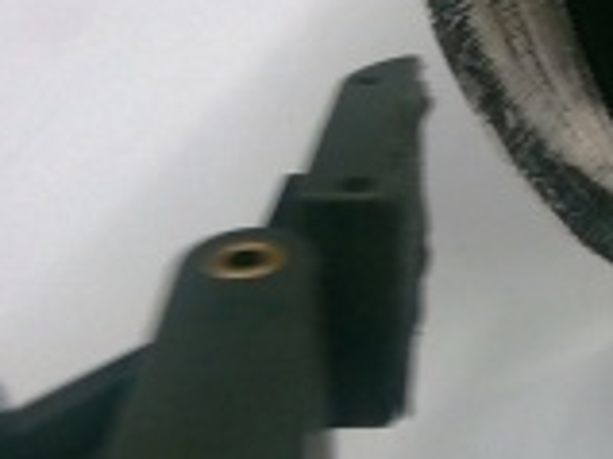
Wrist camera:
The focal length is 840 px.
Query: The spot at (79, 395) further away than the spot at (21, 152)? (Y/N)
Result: N
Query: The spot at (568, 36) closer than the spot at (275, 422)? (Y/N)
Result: N
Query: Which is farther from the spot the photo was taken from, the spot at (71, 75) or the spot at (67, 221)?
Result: spot at (71, 75)
